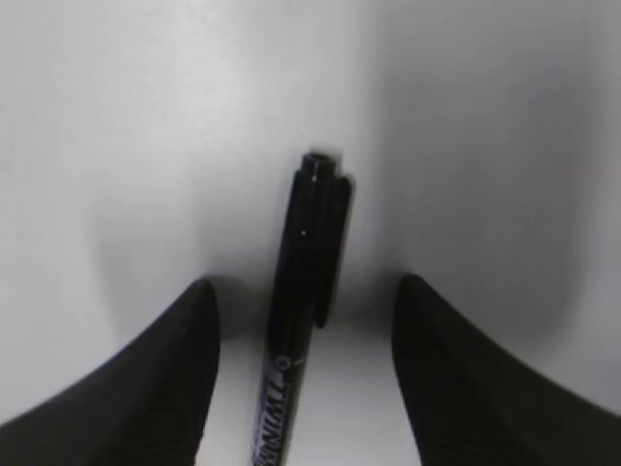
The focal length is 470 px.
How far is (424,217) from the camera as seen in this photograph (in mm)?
102

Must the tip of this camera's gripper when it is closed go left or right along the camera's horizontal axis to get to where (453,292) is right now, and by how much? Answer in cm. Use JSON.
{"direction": "right", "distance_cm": 3.3}

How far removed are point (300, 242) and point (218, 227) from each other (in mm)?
20

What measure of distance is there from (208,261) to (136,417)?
0.043 meters

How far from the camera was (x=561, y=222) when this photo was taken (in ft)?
0.334

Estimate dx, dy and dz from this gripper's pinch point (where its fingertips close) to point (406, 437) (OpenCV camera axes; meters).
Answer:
(0.025, 0.032, 0.002)

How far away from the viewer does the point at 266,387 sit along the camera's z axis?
0.363 feet

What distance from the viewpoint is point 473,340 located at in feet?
0.287

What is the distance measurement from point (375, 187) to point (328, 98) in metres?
0.021

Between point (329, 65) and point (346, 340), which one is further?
point (346, 340)

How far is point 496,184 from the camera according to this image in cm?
9.9

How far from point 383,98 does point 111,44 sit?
5.3 cm

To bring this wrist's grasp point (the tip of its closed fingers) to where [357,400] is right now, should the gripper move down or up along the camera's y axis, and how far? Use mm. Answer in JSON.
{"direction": "down", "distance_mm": 21}

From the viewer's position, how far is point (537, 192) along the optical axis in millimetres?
100

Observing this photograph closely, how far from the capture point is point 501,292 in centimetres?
10.8

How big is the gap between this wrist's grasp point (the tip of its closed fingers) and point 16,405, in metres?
0.077

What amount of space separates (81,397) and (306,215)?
48mm

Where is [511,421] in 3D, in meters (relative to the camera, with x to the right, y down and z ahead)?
(0.026, 0.027, 0.063)

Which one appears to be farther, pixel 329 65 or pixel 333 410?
pixel 333 410

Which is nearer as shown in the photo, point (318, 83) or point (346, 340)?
point (318, 83)

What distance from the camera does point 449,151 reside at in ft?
0.317

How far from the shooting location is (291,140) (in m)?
0.096

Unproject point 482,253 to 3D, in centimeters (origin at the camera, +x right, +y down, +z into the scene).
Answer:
(3.7, 0.8, 10.5)

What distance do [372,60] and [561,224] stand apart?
0.053 metres

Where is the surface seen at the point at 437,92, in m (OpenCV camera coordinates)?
(0.024, -0.024, 0.093)
